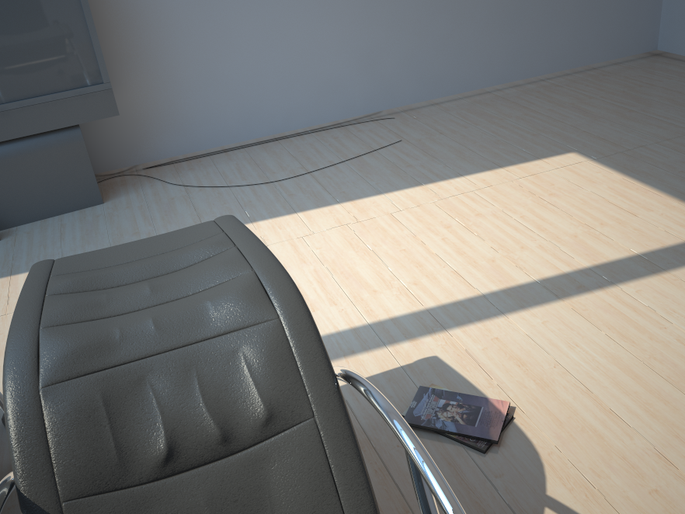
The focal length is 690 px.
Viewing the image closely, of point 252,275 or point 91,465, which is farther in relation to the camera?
point 252,275

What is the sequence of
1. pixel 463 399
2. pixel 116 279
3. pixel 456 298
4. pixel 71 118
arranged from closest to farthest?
pixel 116 279 → pixel 463 399 → pixel 456 298 → pixel 71 118

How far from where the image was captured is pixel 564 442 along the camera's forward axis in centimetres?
210

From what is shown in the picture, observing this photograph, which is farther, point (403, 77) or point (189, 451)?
point (403, 77)

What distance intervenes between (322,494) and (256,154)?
352 cm

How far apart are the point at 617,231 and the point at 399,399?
1524 millimetres

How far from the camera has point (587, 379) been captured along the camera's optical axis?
2342 millimetres

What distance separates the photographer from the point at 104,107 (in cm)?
409

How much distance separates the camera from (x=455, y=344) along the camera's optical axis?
8.53ft

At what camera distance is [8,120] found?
390 cm

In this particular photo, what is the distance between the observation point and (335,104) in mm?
5031

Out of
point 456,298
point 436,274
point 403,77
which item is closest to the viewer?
point 456,298

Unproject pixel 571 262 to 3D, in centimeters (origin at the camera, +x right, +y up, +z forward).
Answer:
(101, -2, 303)

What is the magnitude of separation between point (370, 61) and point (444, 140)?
35.3 inches

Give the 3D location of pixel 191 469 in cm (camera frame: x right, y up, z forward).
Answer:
(-33, -46, 150)

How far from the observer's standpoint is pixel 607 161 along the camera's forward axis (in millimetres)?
3975

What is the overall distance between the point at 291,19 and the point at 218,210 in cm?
154

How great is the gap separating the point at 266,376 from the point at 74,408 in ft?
1.37

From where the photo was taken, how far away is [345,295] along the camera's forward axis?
3.00 metres

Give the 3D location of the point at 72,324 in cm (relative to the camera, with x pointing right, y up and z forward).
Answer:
(-66, -17, 169)

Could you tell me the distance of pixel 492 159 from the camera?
4193 mm

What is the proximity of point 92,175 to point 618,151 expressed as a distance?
3148mm

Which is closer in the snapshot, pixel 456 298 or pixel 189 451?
pixel 189 451
